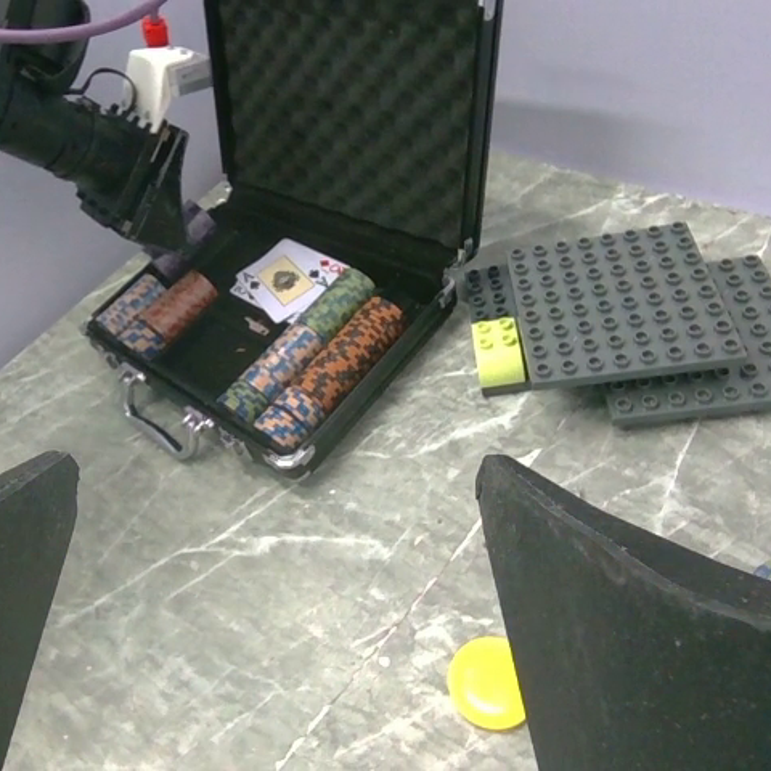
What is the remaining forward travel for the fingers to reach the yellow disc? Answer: 42 mm
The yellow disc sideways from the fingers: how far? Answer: right 110 mm
